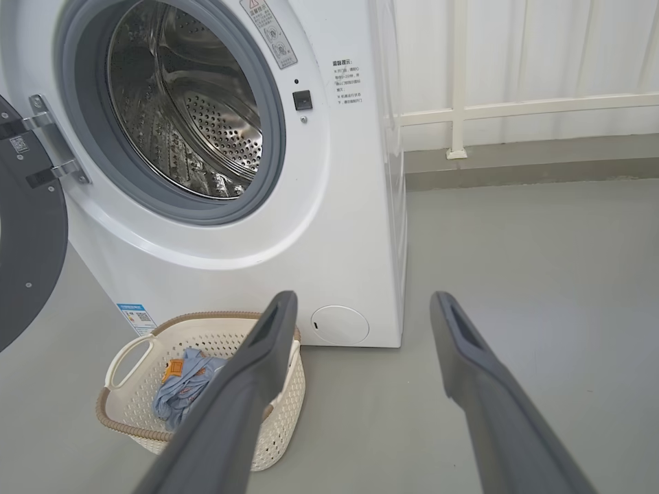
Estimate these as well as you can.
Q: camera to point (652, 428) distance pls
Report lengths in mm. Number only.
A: 395
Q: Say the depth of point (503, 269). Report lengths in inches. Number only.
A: 28.3
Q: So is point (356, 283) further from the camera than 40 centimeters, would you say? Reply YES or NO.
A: YES
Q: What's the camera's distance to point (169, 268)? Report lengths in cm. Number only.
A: 57.9
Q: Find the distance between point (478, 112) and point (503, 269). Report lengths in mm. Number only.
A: 580
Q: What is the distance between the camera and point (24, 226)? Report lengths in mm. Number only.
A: 470
